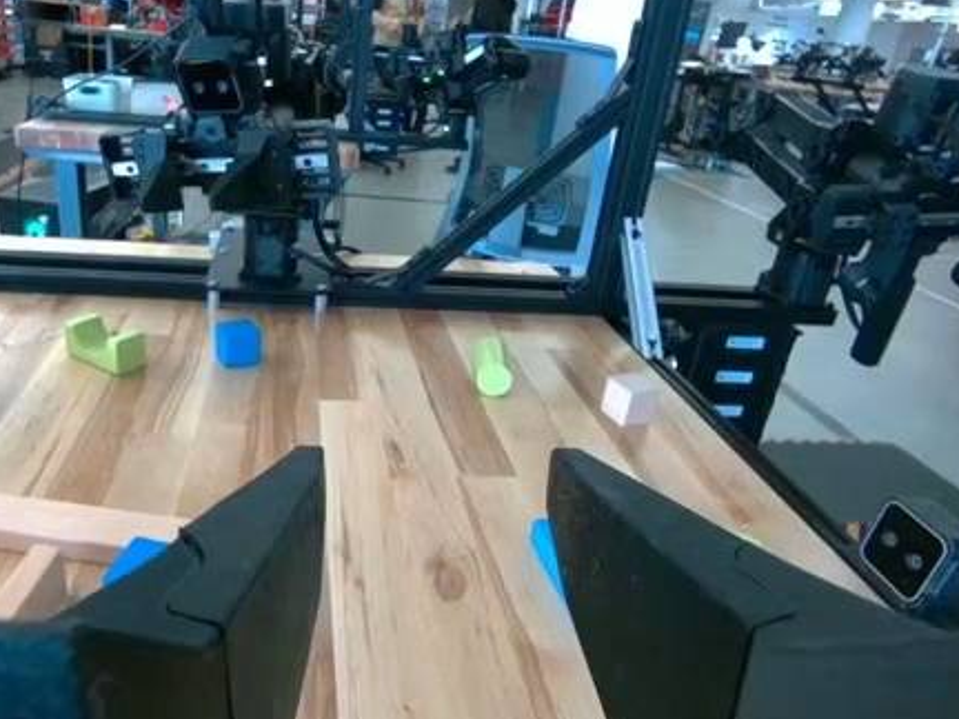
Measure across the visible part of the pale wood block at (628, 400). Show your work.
Physical size ≈ 4.3 cm
Edge pixels: (602, 400), (658, 400)
Apparent size = 658 − 602 = 56 px
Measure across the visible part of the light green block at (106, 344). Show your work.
Physical size ≈ 7.0 cm
Edge pixels: (65, 329), (146, 360)
Apparent size = √((146 − 65)² + (360 − 329)²) = 87 px
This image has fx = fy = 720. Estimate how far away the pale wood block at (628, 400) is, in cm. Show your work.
Depth = focal length × physical size ÷ apparent size = 720 × 4.3 ÷ 56 = 55.3 cm
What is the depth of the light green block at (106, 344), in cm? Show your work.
Depth = focal length × physical size ÷ apparent size = 720 × 7.0 ÷ 87 = 57.9 cm
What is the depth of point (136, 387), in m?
0.561
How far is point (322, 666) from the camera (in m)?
0.336
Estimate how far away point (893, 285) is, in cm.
68.8
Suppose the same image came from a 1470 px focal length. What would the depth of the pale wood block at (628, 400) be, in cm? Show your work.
Depth = focal length × physical size ÷ apparent size = 1470 × 4.3 ÷ 56 = 112.9 cm
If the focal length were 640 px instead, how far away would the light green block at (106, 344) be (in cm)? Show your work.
Depth = focal length × physical size ÷ apparent size = 640 × 7.0 ÷ 87 = 51.5 cm
